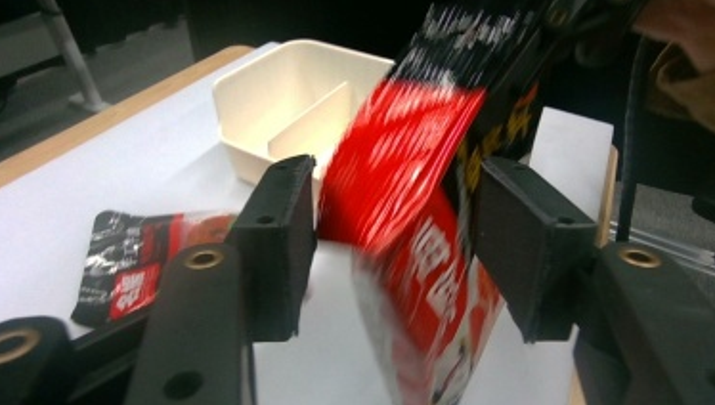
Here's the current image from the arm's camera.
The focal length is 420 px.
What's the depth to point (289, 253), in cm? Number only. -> 8.3
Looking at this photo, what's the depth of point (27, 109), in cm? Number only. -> 176.7
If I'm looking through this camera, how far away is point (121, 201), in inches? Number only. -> 15.2
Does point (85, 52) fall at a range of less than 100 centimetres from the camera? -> No
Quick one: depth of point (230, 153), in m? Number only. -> 0.379
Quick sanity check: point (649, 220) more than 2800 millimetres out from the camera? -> No
